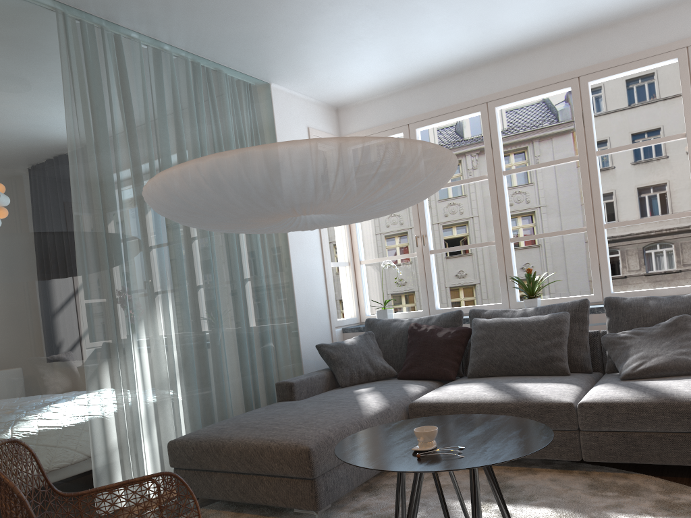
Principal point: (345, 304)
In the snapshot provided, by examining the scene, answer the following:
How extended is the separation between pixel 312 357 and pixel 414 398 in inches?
50.4

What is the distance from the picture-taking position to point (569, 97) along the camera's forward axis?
182 feet

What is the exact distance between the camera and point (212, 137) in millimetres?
4037

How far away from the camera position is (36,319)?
288cm

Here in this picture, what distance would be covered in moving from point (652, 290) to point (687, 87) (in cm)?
137

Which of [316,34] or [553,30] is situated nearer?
[316,34]

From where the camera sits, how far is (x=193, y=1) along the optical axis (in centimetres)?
329

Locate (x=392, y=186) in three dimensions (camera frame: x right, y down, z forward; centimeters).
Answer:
(19, -48, 244)

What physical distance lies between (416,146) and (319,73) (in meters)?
2.56

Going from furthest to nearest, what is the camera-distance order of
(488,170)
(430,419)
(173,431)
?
1. (488,170)
2. (173,431)
3. (430,419)

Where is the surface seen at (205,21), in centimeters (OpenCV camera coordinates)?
(-83, -167, 354)

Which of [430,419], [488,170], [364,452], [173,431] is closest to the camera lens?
[364,452]

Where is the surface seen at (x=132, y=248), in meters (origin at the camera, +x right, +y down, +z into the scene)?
(-1.21, -0.32, 3.40)

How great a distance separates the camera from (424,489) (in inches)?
124

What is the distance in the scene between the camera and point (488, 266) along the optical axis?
61.5 m

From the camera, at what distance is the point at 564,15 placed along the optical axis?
4.02 m

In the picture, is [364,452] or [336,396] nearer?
[364,452]

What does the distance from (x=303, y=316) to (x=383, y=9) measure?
2.26 metres

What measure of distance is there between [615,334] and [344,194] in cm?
213

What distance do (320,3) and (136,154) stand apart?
1388 mm

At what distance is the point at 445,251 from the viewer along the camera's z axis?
499 cm

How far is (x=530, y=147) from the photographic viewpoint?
191ft

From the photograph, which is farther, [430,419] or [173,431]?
[173,431]
